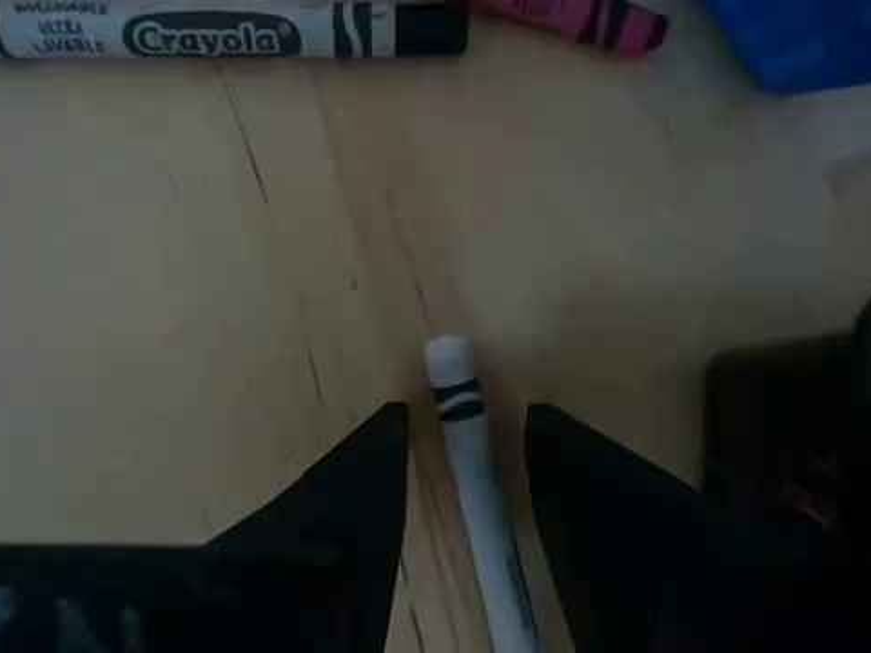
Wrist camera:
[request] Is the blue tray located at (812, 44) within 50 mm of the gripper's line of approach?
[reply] nope
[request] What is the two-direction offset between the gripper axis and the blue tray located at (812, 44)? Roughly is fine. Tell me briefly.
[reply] You'd move 52 mm to the right and 67 mm up.
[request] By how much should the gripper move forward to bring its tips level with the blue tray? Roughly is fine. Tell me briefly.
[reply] The blue tray is 6 mm ahead.
